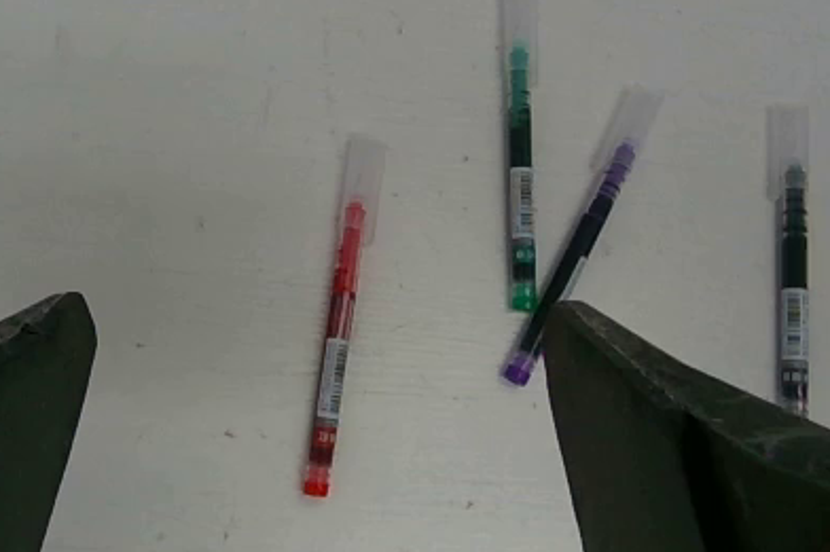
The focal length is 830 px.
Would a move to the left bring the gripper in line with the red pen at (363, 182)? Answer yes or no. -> no
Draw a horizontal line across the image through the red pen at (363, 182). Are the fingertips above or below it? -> below
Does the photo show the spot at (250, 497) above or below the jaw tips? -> below
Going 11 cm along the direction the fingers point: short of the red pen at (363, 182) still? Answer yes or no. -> yes
